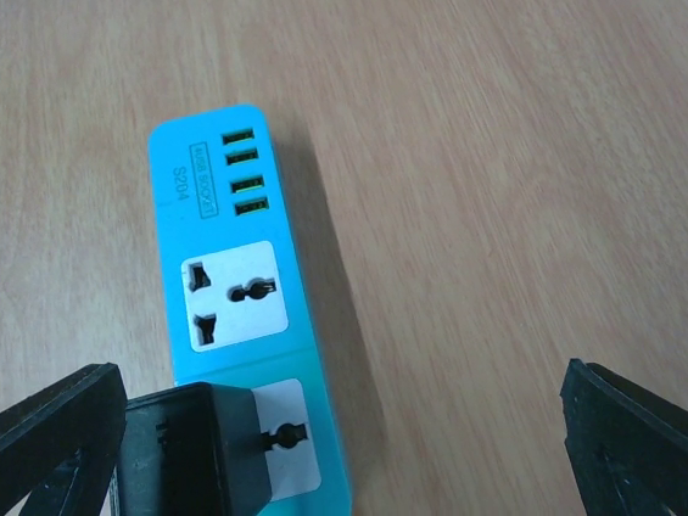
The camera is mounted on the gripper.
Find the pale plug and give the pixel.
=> Not in the image
For alignment with the black plug at (184, 450), how much vertical motion in the tool frame does the gripper need, in inches?
=> Down by 0.8 inches
Point to the teal socket strip, then give the depth in inches.
=> (227, 285), 6.7 inches
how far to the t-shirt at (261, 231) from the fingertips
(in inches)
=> No t-shirt in this image
